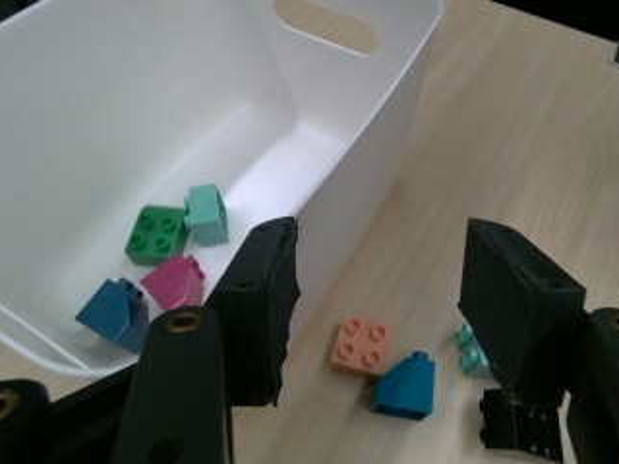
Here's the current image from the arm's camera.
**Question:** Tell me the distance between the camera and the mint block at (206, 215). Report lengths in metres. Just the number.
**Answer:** 0.287

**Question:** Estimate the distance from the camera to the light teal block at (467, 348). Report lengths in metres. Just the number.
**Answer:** 0.251

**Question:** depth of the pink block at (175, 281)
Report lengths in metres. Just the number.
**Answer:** 0.263

